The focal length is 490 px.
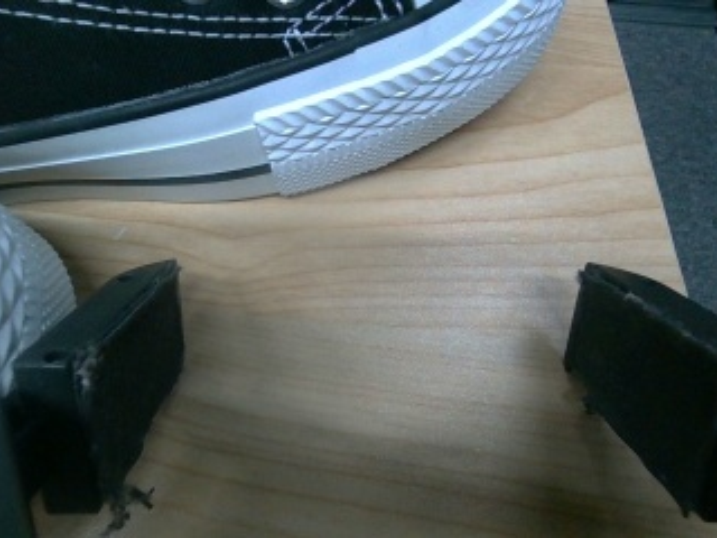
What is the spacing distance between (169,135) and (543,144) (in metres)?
0.093

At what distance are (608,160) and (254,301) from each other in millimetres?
96

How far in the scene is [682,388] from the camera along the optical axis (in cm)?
6.8

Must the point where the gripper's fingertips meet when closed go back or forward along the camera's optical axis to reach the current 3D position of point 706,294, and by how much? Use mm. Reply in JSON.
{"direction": "forward", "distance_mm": 645}

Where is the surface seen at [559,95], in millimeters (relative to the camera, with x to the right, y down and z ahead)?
(56, -49, 139)

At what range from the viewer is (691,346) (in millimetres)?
66

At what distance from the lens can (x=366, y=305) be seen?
10.6 centimetres

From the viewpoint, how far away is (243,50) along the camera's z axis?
92mm

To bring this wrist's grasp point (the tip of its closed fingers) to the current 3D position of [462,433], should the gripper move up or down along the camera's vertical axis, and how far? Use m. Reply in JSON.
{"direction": "down", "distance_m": 0.025}

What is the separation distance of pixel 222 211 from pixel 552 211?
7.9 cm

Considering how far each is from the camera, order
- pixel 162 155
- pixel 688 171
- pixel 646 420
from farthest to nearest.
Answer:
pixel 688 171, pixel 162 155, pixel 646 420

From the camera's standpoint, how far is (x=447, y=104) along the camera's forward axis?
0.352ft

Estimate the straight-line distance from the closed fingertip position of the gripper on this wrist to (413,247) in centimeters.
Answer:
1.6

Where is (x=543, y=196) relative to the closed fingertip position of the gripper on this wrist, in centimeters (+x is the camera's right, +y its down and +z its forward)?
(4.4, -2.4, 1.0)

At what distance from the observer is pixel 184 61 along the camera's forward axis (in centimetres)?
9.0

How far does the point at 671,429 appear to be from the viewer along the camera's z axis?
7.0cm

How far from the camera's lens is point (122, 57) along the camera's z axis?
0.287 feet

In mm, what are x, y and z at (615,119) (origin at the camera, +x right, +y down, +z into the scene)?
(69, -40, 136)

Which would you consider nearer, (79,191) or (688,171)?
(79,191)

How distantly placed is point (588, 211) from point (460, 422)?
0.061m

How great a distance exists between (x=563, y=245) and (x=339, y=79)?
64 mm

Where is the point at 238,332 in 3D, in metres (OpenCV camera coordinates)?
(-0.026, 0.014, 0.102)

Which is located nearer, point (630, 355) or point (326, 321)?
point (630, 355)

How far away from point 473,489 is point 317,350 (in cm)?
3.9

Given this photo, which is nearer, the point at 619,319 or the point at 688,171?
the point at 619,319

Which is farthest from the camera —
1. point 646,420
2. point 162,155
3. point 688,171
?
point 688,171

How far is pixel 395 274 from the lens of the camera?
110mm
